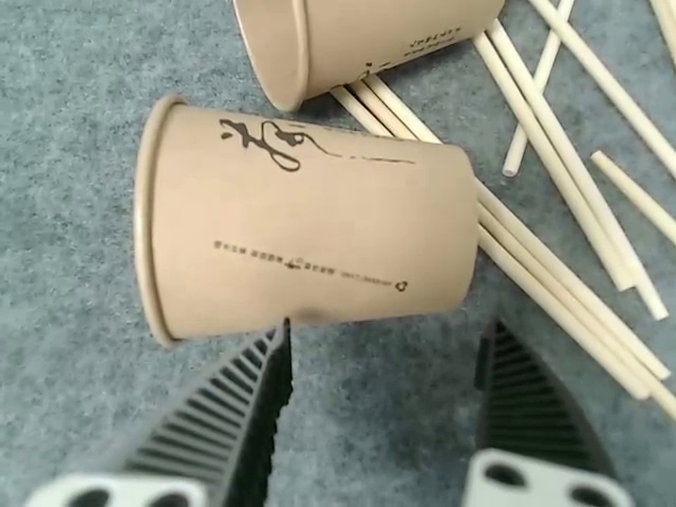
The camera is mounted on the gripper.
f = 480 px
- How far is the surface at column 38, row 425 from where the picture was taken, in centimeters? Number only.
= 16.9
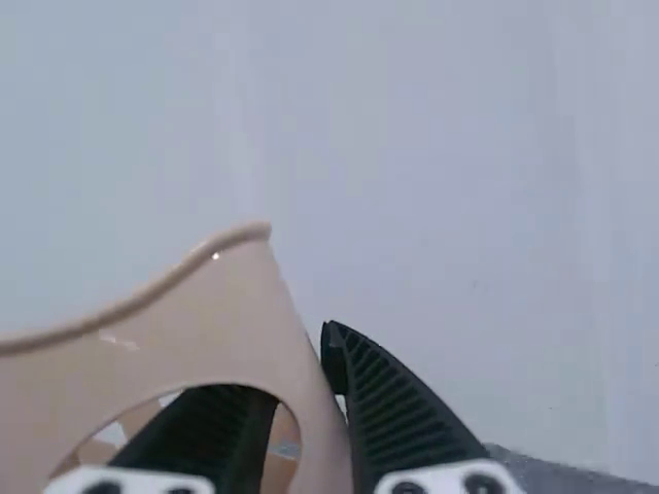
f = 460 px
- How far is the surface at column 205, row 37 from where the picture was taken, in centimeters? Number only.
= 38.1
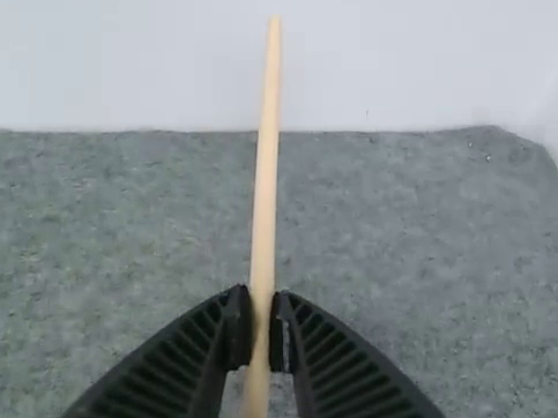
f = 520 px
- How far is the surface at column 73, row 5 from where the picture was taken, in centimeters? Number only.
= 36.1
